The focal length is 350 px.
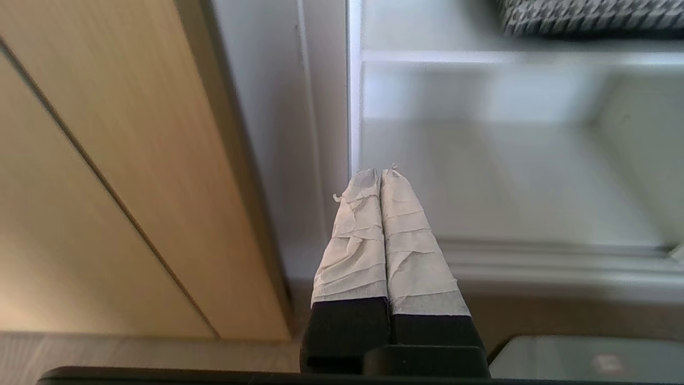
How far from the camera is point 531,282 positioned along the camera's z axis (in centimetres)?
74.7

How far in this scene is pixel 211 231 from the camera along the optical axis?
0.41m

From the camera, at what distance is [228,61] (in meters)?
0.38

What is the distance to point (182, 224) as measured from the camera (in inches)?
16.03

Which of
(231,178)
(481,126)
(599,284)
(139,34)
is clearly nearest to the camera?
(139,34)

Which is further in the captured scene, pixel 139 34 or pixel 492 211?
pixel 492 211

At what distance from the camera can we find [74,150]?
0.33 meters

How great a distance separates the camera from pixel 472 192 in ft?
2.94

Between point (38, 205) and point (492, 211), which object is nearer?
point (38, 205)

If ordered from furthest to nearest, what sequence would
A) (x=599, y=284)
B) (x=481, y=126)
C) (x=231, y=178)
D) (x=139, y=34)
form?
1. (x=481, y=126)
2. (x=599, y=284)
3. (x=231, y=178)
4. (x=139, y=34)

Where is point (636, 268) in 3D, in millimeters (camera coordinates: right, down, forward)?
(620, 152, 736)

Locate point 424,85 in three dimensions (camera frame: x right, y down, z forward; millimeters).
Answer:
(226, -309, 975)

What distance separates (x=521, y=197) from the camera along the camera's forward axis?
87.5 cm

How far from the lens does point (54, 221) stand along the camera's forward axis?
0.41 metres

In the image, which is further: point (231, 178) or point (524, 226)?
point (524, 226)

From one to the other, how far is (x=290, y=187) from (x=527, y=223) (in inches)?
23.74

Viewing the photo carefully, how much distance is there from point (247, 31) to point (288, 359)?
0.60 meters

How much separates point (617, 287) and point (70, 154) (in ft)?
3.16

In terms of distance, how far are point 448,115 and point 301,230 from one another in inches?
26.10

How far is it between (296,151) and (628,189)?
2.842 ft

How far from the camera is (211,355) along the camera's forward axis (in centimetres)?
70.2

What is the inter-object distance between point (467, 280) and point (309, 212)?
0.41 meters

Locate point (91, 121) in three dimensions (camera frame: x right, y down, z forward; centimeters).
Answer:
(-22.4, -6.7, 31.1)
